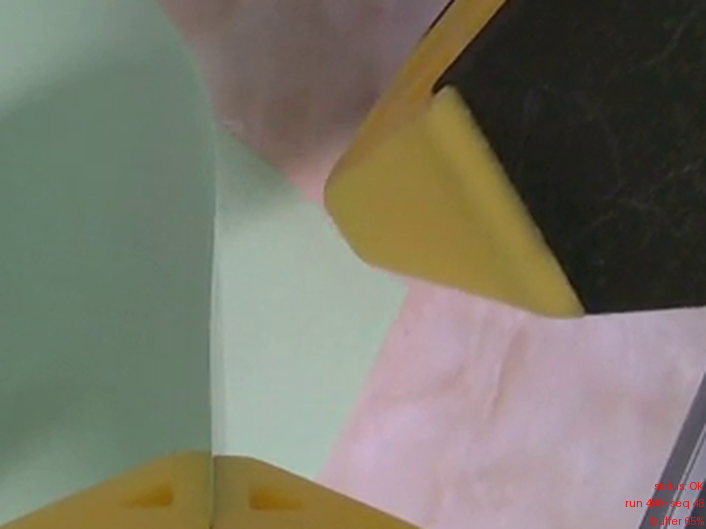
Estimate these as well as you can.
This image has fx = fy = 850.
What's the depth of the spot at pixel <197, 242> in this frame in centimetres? The depth is 15.7 centimeters.
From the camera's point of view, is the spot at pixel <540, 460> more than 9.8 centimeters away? Yep.
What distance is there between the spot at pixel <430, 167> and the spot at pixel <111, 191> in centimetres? Just about 6.5 centimeters.
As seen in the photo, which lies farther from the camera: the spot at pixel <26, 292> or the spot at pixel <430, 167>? The spot at pixel <26, 292> sits farther back.
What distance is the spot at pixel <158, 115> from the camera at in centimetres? Estimated at 15.2 centimeters.
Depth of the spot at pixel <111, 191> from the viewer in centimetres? 14.6 centimeters, roughly.
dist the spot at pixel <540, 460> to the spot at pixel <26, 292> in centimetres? About 12.8 centimeters.
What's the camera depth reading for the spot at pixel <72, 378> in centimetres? Its depth is about 14.1 centimeters.
